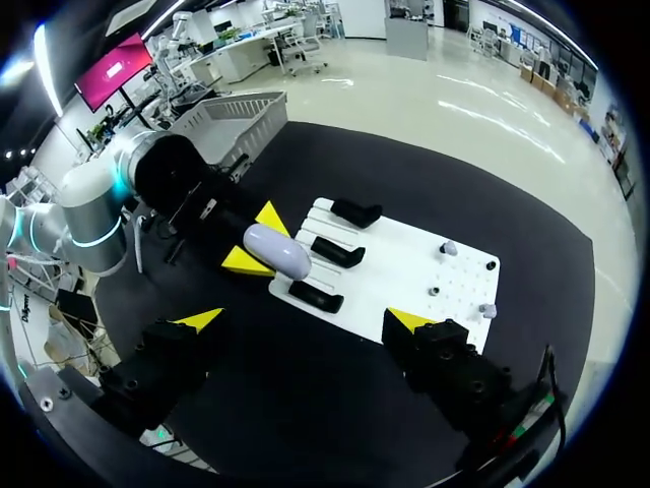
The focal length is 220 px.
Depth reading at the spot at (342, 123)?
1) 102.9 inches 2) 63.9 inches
2
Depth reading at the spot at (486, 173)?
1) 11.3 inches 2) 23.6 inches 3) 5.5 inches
1
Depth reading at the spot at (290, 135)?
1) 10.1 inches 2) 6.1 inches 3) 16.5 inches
3
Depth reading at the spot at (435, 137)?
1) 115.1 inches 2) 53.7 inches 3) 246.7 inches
2
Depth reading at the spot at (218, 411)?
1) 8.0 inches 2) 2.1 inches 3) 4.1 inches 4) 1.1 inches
1
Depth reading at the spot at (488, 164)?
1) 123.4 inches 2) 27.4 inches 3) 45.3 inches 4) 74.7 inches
3
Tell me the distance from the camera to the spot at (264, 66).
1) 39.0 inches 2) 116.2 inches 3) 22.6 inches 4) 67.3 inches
2
